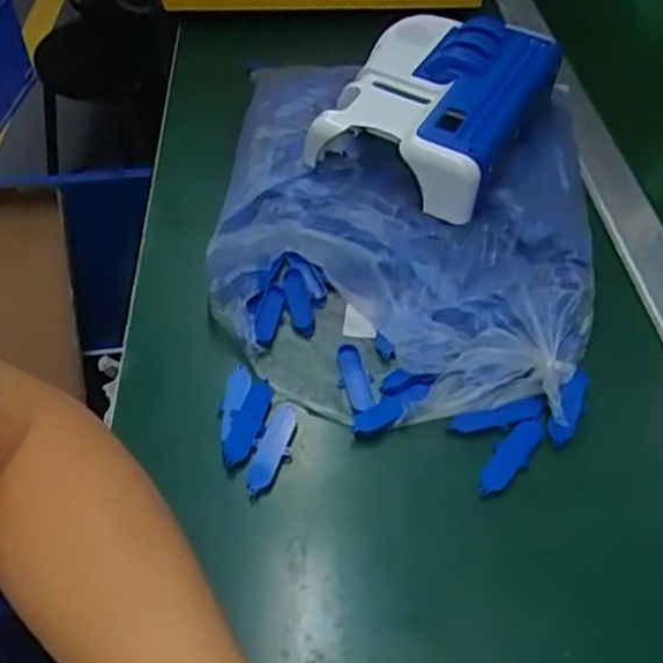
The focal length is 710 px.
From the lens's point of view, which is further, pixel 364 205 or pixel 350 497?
pixel 364 205

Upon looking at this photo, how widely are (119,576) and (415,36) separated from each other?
431 millimetres

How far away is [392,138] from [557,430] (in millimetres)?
221

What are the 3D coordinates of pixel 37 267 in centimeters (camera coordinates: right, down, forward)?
(-35.3, -7.7, 85.7)

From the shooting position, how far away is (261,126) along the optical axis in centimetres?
53.9

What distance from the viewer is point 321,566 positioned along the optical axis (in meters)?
0.354

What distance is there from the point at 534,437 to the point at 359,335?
0.129 metres

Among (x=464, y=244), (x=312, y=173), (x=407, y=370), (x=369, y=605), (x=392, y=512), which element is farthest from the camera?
(x=312, y=173)

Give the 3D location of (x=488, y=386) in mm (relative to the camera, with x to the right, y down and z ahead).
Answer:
(89, 31, 407)

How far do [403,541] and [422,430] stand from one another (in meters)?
0.072

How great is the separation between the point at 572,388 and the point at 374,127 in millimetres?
222

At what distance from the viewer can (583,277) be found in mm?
460

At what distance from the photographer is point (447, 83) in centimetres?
50.5

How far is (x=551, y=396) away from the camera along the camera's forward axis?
404mm

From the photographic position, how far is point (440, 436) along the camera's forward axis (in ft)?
1.334

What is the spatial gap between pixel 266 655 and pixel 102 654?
0.079m

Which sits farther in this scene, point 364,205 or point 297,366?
point 364,205

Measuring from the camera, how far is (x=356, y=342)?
0.457 metres

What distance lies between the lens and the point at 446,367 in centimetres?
41.3

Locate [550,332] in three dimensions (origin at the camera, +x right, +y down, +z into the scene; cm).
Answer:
(13.4, 0.0, 43.8)

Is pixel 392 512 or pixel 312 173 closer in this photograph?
pixel 392 512

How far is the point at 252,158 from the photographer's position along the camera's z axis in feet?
1.756

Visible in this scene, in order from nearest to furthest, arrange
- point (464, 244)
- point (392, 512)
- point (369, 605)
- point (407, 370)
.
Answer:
point (369, 605) → point (392, 512) → point (407, 370) → point (464, 244)
